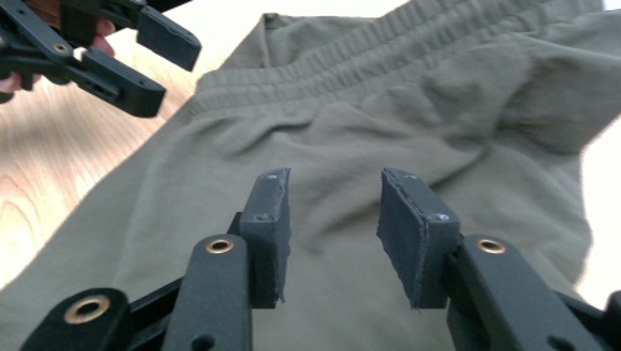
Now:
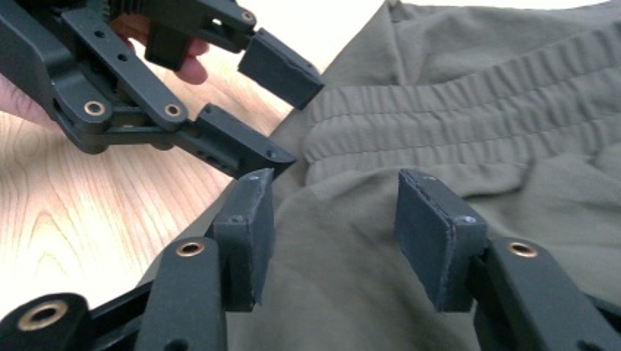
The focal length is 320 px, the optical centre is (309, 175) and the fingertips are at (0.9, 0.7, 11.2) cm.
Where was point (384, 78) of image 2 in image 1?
[257, 66]
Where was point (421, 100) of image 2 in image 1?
[278, 75]
